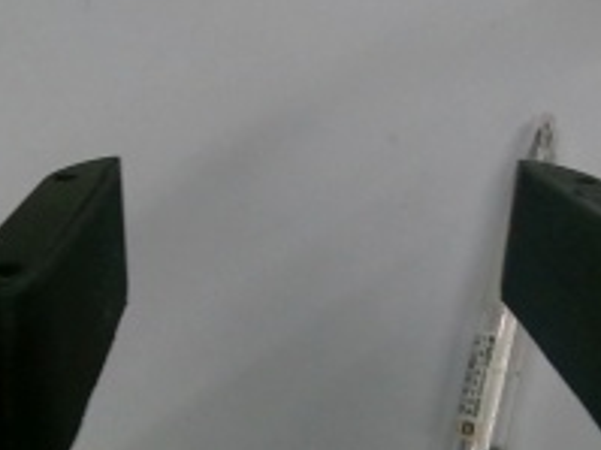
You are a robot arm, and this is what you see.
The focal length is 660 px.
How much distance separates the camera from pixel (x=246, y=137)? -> about 0.185 m
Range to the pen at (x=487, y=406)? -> about 0.158 m
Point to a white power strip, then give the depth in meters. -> not in frame
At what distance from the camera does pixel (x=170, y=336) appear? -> about 0.168 m
